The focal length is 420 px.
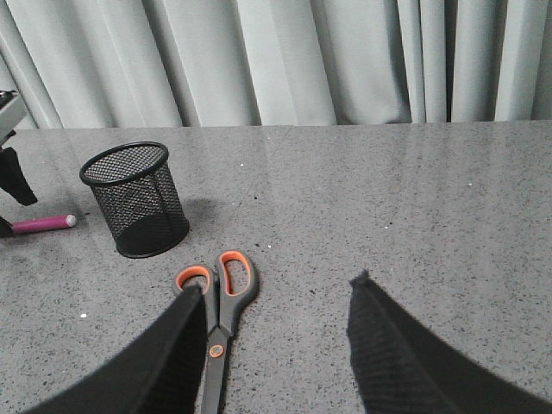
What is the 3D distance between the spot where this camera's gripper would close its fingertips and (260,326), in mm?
241

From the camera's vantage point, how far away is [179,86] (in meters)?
0.74

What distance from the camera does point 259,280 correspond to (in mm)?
393

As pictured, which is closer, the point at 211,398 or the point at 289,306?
the point at 211,398

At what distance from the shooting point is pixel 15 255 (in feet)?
1.63

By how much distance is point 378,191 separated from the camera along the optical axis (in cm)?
48.9

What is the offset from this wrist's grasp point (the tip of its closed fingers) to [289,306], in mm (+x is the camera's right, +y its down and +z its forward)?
(8, 60, 243)

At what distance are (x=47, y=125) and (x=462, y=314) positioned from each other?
0.86 m

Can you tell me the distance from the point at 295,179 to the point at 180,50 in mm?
310

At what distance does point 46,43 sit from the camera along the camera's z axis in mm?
755

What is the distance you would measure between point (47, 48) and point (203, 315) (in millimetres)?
823

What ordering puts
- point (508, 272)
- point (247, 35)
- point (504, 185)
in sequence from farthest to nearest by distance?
point (247, 35)
point (504, 185)
point (508, 272)

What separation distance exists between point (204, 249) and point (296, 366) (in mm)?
178

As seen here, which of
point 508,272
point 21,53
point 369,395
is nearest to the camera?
point 369,395

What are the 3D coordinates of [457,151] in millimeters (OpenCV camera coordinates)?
(225, -59, 536)

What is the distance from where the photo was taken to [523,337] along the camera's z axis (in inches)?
11.77

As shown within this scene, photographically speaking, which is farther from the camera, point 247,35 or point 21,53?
point 21,53

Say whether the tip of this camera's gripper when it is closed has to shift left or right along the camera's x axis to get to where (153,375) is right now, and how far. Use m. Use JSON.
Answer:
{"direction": "left", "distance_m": 0.022}

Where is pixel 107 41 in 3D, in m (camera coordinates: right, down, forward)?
(-0.292, -0.266, 0.724)

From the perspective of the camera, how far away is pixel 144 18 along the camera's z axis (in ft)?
2.26

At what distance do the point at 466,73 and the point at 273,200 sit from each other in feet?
1.07

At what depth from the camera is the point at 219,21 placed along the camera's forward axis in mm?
647

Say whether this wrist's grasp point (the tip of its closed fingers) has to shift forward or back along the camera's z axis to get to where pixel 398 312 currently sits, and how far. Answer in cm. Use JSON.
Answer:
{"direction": "back", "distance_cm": 2.5}

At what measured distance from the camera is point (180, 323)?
89 mm

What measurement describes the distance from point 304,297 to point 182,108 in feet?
1.68

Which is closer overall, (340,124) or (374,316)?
(374,316)

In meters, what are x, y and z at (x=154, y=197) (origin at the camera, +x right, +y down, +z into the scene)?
(-0.128, 0.000, 0.434)
